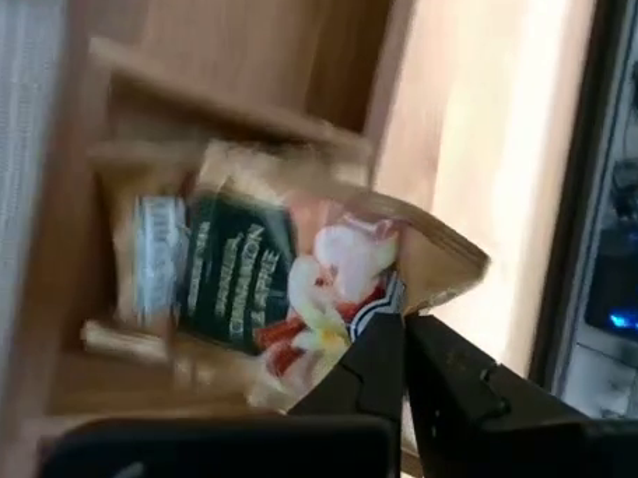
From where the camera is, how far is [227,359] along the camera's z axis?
12.4 cm

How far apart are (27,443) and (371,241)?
0.120 m

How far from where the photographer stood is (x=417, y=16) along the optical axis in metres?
0.199

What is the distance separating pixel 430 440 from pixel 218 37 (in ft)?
0.444

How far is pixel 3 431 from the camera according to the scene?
0.140 meters

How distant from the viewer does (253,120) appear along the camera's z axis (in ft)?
0.497

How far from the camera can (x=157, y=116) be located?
0.145 meters

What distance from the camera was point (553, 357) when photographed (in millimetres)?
290

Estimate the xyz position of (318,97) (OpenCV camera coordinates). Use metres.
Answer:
(0.000, -0.053, 0.172)

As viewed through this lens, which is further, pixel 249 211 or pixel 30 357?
pixel 30 357

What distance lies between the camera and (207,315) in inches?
4.90

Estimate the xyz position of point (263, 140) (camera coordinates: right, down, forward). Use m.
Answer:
(-0.017, -0.032, 0.150)

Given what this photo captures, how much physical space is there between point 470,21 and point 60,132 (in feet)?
0.602

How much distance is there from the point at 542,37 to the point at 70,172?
0.244m

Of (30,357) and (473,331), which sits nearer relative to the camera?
(30,357)

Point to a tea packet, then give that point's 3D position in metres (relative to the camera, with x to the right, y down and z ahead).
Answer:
(274, 277), at (-0.011, 0.010, 0.115)

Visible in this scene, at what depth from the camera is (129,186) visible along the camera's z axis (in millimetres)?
130

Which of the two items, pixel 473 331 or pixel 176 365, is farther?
pixel 473 331
